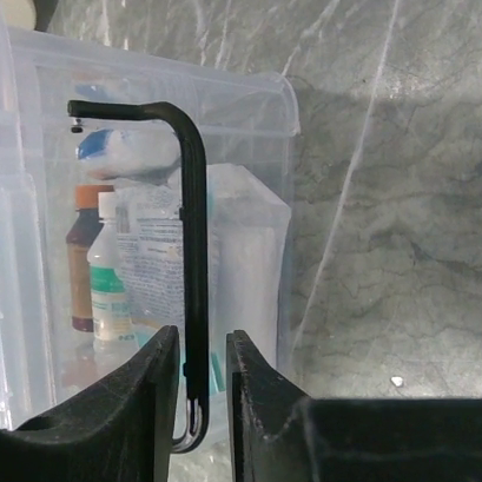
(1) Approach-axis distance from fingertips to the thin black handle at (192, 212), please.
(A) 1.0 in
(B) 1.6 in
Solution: A
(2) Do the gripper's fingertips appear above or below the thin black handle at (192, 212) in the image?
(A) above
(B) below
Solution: B
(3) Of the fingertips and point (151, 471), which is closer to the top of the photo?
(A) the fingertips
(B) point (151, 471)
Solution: A
